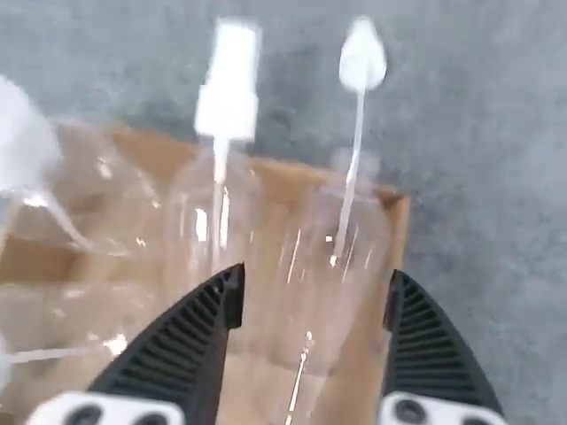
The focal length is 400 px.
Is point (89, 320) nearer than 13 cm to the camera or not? No
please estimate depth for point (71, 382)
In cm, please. 20.2 cm
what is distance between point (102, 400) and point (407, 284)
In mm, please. 85 mm
